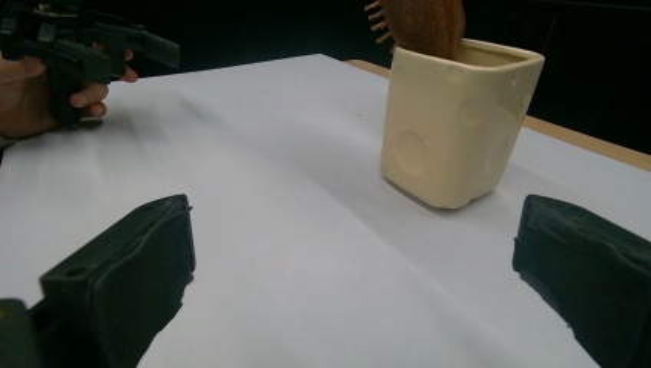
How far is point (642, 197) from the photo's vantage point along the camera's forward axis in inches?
11.15

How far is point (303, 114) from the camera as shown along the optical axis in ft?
1.373

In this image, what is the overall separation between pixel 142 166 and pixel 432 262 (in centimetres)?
26.5

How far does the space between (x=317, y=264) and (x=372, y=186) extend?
0.329ft

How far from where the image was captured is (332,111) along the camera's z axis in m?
0.430

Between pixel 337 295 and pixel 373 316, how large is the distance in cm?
2.4

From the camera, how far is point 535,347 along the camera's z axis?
16.7 cm

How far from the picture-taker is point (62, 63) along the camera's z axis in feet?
0.881

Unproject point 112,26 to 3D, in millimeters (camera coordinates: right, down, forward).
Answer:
(-211, -156, 330)

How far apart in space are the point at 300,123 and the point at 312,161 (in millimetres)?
92

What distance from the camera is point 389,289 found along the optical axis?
0.196 meters

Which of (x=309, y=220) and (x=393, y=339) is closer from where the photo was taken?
(x=393, y=339)

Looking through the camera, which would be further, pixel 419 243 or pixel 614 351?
pixel 419 243

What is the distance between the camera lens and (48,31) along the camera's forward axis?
0.906ft

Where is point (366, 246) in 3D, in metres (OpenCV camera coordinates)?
(0.028, 0.042, 0.226)

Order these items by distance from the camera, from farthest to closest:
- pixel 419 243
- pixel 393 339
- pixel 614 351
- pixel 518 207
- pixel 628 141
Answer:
pixel 628 141
pixel 518 207
pixel 419 243
pixel 393 339
pixel 614 351

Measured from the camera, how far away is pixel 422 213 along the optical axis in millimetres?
256
